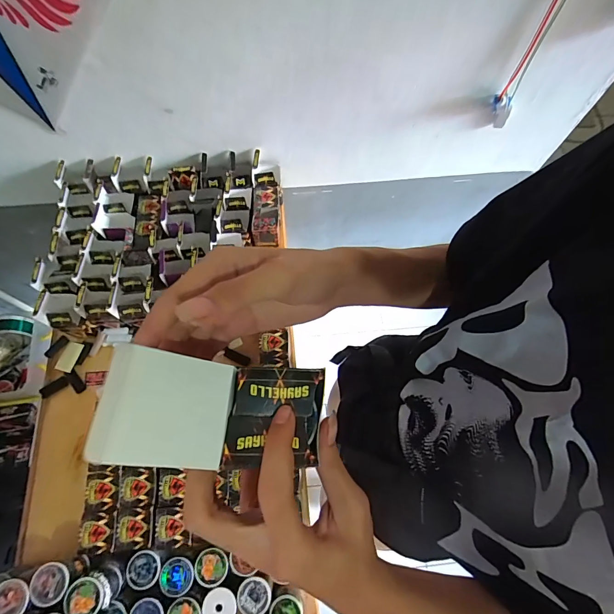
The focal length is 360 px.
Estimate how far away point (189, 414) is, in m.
0.199
